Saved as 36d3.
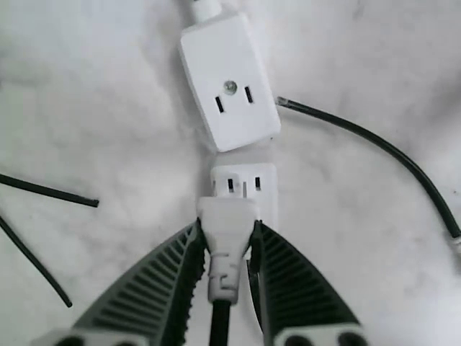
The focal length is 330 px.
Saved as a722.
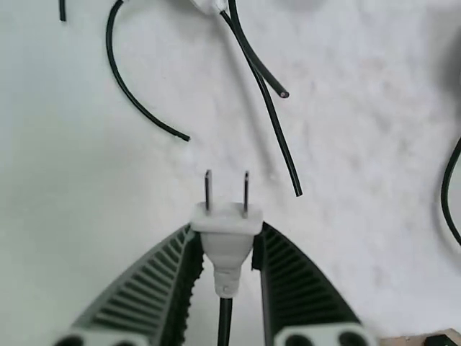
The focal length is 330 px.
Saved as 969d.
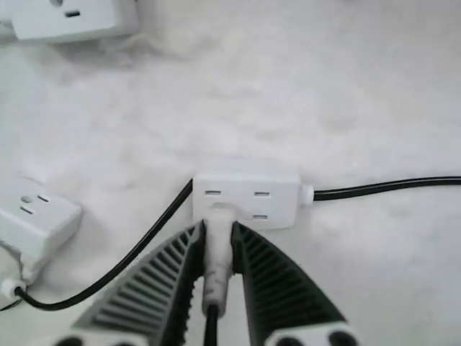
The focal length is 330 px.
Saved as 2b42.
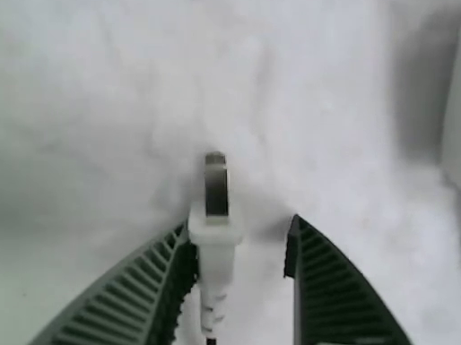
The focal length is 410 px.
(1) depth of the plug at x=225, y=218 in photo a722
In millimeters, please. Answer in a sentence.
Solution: Its depth is about 120 mm.
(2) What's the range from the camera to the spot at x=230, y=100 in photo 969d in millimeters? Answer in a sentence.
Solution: The spot at x=230, y=100 in photo 969d sits about 157 mm away.
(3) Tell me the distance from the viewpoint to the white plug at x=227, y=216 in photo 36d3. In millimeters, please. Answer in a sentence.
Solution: Its depth is about 124 mm.
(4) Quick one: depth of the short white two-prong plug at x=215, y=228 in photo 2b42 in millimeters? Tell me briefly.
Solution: 112 mm from the camera.
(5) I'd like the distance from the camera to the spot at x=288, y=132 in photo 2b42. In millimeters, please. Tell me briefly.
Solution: Depth: 118 mm.
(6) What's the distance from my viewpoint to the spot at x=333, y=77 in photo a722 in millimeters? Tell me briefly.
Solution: 223 mm from the camera.
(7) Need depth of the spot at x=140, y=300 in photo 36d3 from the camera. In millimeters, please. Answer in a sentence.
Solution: The depth is 88 mm.
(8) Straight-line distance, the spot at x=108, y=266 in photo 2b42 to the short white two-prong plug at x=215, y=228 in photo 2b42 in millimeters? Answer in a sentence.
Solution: That's roughly 48 mm.
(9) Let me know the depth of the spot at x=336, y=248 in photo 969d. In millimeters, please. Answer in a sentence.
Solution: It's 179 mm away.
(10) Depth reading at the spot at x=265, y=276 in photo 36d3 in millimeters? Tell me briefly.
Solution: Close to 99 mm.
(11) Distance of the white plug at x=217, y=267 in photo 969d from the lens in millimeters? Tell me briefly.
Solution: Looks like 118 mm.
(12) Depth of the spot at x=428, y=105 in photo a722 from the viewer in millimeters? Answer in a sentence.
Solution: I'd estimate 219 mm.
